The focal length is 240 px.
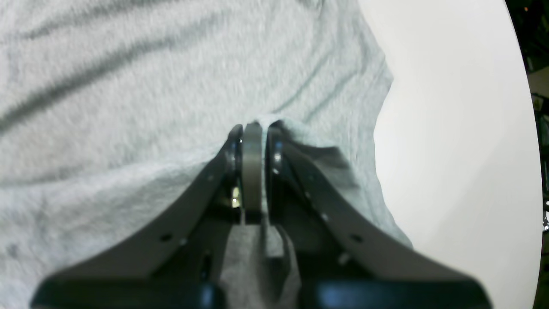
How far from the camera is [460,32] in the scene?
263mm

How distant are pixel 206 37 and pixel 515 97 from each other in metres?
0.343

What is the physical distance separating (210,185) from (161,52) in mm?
154

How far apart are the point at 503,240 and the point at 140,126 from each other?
0.351 meters

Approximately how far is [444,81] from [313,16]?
0.157 metres

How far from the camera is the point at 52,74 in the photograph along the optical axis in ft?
0.529

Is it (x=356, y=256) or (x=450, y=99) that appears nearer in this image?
(x=356, y=256)

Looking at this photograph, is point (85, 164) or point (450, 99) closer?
point (85, 164)

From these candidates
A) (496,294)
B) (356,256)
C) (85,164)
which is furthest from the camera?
(496,294)

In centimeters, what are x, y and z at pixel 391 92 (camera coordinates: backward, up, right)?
(-23.5, 6.3, 11.7)

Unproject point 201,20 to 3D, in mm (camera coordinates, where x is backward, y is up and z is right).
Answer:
(-193, 111, -61)

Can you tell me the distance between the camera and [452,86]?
25.1 centimetres

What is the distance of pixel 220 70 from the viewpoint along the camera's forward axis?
188 millimetres

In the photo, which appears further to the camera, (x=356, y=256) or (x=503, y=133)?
(x=503, y=133)

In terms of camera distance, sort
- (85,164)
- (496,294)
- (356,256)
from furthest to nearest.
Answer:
(496,294) > (85,164) > (356,256)

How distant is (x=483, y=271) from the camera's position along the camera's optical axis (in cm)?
22.7

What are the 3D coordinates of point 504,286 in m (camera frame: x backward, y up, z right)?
(-0.229, -0.131, 0.228)

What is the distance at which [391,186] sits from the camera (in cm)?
22.0

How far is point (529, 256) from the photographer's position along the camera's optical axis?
239 millimetres

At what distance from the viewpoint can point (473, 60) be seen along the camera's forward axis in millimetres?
261

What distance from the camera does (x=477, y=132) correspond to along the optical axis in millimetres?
248

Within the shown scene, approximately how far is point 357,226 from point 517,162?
1.015ft

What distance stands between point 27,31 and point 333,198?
0.238 m
